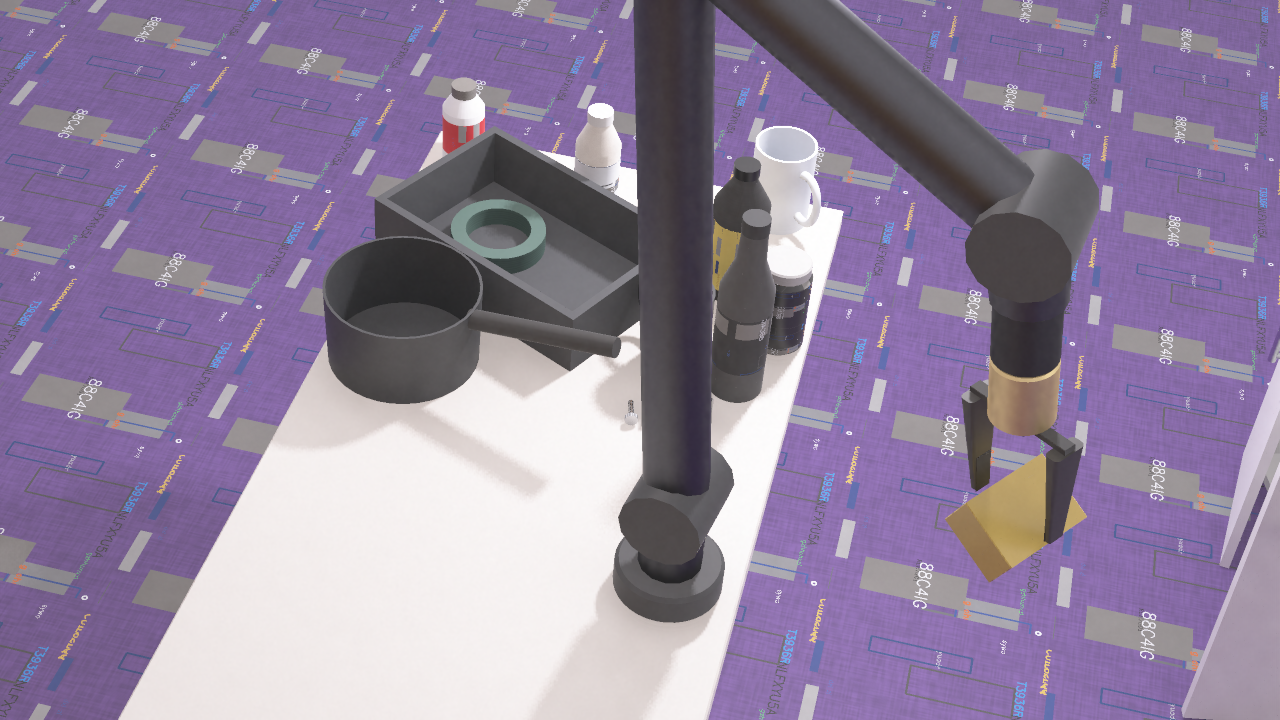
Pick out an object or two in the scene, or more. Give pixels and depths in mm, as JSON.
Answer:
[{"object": "pot", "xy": [419, 304], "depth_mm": 2255}, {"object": "jar", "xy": [789, 297], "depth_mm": 2174}]

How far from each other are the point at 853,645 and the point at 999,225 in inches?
53.55

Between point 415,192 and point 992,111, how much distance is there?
1.721 meters

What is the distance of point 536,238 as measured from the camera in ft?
7.612

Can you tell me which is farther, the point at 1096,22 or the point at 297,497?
the point at 1096,22

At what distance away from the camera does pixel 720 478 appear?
1.891m

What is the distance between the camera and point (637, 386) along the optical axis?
2185mm

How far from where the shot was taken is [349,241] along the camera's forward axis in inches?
131.31

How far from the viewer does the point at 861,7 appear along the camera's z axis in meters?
3.987

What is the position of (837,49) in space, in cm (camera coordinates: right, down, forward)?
(14.6, -23.0, 148.8)

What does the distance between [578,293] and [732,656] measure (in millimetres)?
681

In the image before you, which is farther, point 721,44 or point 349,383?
point 721,44

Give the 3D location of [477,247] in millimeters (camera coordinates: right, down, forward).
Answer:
(-186, -129, 2301)

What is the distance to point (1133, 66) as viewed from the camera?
3895 mm

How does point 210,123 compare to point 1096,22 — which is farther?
point 1096,22

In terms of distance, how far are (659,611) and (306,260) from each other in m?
1.534

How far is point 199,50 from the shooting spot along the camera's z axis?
3718 millimetres

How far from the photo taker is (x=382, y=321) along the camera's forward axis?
222.9 centimetres
